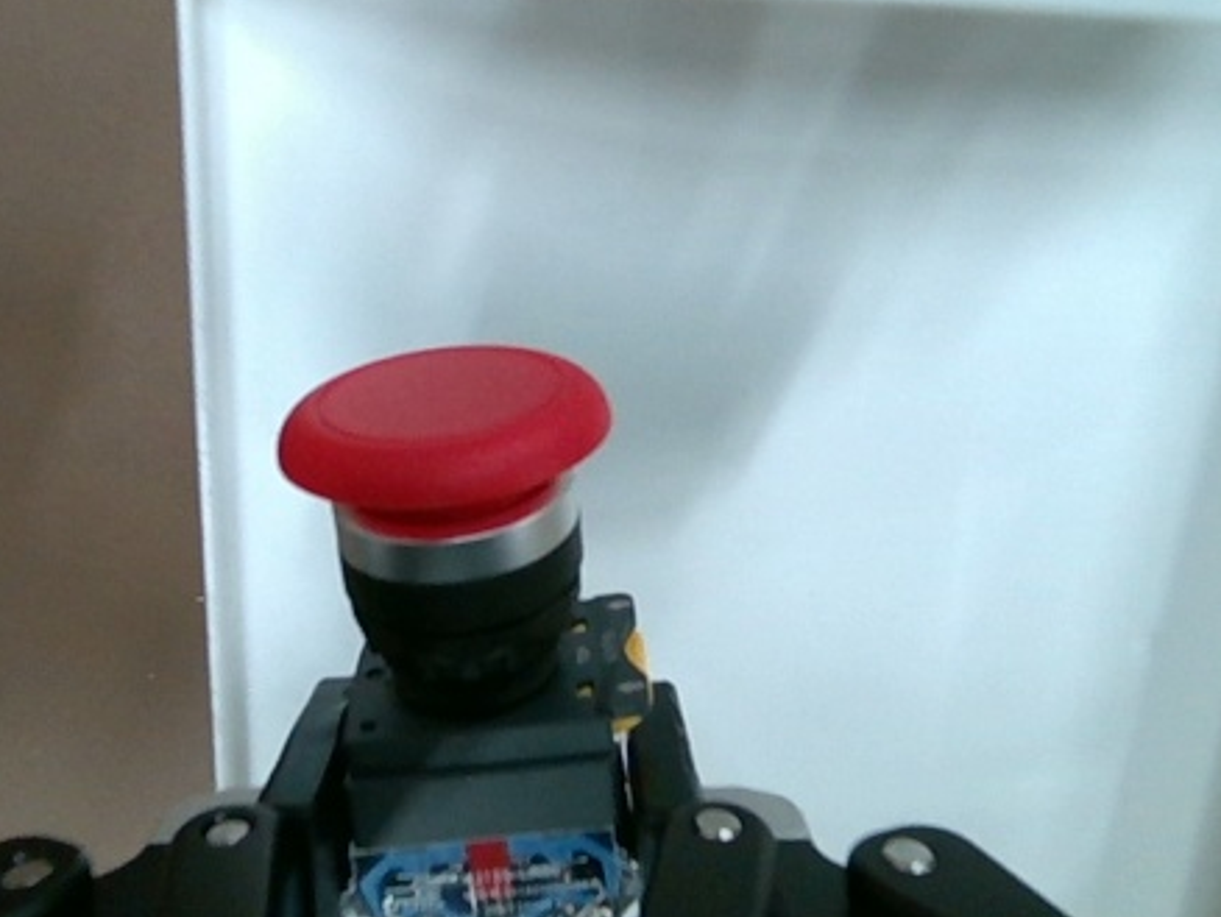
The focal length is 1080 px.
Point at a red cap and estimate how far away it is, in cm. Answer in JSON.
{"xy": [452, 441], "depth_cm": 12.3}
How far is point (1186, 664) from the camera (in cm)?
24.1
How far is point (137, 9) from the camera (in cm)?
30.2
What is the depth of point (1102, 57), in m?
0.163
